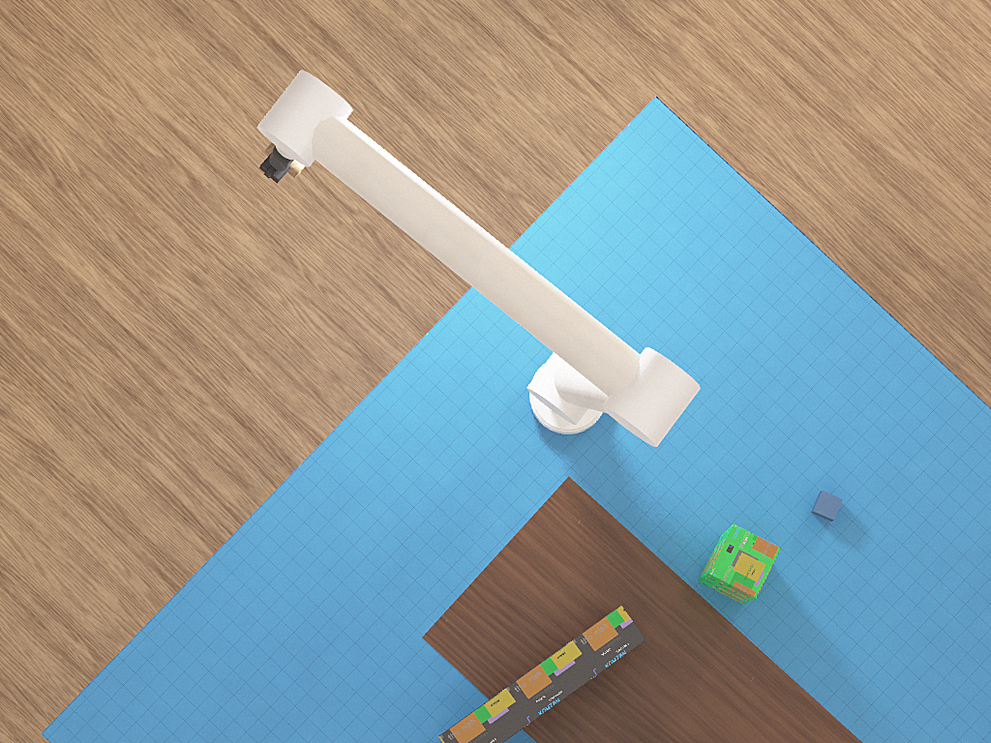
| the surface at x=14, y=316 observed depth (m) | 5.0 |
| the surface at x=896, y=222 minus the surface at x=604, y=485 depth (m) | 0.8 |
| which farther the surface at x=69, y=575 vs the block at x=826, y=506 | surface at x=69, y=575 |
| the box at x=739, y=564 depth estimate (m) | 4.0 |
| depth at the surface at x=596, y=420 (m) | 4.2 |
